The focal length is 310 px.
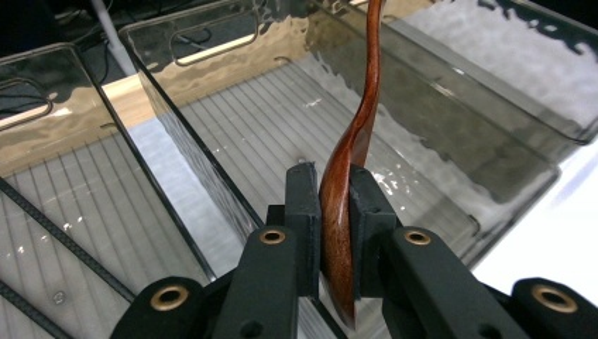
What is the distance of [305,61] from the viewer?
0.32 metres

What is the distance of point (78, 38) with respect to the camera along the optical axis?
57.18 inches

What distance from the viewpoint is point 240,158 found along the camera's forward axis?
0.25 m

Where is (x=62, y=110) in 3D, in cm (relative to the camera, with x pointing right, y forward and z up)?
(-18.0, 23.0, 4.5)

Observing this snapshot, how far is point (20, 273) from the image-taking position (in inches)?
7.38

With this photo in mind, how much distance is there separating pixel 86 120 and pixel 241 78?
0.14 meters

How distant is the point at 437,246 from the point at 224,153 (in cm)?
21.0

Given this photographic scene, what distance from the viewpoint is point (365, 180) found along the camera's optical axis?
9.5cm

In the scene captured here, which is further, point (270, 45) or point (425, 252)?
point (270, 45)

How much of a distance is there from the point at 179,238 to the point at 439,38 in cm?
36.5

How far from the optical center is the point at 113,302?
180 mm

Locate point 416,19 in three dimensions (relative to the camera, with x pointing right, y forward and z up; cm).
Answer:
(14.8, 38.2, 18.9)

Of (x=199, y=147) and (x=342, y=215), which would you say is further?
(x=199, y=147)

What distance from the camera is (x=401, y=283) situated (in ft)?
0.21

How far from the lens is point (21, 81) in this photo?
20.3cm

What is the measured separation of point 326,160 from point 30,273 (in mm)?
212

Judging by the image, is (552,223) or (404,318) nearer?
(404,318)

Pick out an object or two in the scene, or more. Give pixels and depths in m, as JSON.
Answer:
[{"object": "spoon", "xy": [346, 184], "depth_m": 0.092}]
